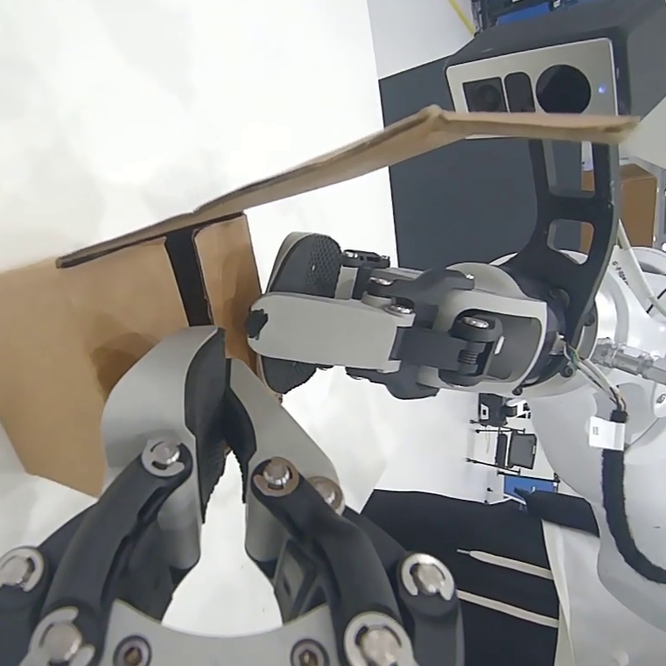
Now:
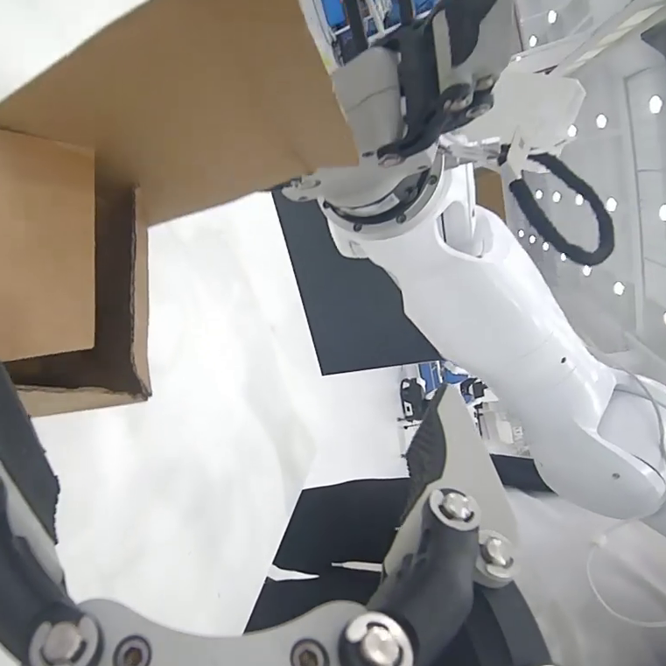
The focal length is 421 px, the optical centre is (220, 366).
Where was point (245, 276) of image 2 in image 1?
hidden
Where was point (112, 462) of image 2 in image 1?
hidden
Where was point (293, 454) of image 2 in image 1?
[366, 468]
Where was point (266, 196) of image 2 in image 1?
[383, 175]
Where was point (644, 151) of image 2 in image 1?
out of view
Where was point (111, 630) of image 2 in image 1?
on the gripper
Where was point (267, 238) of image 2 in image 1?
[376, 225]
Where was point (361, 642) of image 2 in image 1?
on the gripper
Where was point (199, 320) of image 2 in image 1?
hidden
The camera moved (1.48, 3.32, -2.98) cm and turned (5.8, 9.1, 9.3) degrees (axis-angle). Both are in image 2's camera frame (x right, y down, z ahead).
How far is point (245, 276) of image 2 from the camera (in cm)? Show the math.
In image 1: hidden, so can't triangulate
Depth ≈ 47.0 cm
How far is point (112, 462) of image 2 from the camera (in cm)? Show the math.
In image 1: hidden, so can't triangulate
Depth ≈ 26.2 cm
